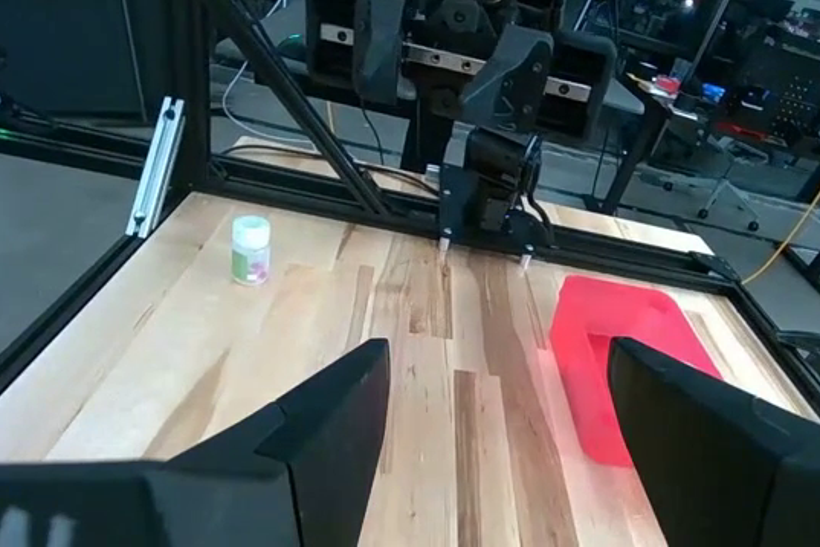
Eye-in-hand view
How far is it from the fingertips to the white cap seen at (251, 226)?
Approx. 39.1 centimeters
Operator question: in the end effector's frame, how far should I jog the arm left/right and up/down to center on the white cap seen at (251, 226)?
19.7 centimeters left, then 6.0 centimeters down
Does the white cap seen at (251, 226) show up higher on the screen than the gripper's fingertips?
Yes
